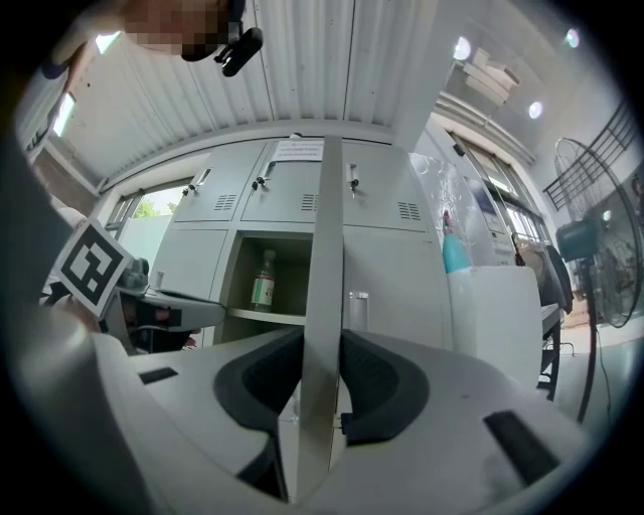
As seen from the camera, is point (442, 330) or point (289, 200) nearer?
point (442, 330)

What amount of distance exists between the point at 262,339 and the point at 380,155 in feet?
2.225

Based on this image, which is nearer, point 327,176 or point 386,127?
point 327,176

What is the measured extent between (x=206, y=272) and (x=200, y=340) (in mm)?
174

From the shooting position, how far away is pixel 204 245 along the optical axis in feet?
1.220

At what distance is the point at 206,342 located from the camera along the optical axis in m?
0.275

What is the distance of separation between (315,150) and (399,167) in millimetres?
330

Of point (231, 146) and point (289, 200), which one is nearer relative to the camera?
point (289, 200)

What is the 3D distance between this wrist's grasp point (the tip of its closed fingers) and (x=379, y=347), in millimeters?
51

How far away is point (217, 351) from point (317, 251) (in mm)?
87

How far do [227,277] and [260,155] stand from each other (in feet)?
1.576

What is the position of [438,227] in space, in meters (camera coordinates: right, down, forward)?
(0.400, -0.092, 0.448)

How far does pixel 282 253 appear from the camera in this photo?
20.77 inches

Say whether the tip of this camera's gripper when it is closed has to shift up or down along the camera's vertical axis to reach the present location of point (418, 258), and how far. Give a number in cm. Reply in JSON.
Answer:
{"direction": "up", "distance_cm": 4.3}

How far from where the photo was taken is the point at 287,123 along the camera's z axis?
1207mm

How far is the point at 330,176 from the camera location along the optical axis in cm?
12.9

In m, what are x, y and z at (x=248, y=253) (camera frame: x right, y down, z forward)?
(-0.227, -0.001, 0.432)

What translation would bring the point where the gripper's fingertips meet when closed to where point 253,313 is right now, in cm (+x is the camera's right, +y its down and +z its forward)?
(-17.4, 10.1, 25.3)

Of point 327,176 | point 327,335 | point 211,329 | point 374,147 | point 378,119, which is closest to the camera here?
point 327,335

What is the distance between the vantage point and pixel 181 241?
0.376m

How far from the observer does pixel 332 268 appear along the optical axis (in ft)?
0.348

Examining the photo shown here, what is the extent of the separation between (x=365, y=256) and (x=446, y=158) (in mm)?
1951

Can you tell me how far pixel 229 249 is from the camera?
14.47 inches

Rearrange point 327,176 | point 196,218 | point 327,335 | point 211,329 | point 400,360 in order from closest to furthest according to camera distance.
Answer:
point 400,360
point 327,335
point 327,176
point 211,329
point 196,218

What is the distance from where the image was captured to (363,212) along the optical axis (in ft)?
1.352

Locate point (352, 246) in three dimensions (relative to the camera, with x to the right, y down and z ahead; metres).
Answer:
(0.073, -0.018, 0.368)

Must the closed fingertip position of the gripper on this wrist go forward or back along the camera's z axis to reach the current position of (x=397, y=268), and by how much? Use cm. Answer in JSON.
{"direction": "forward", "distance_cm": 24.4}
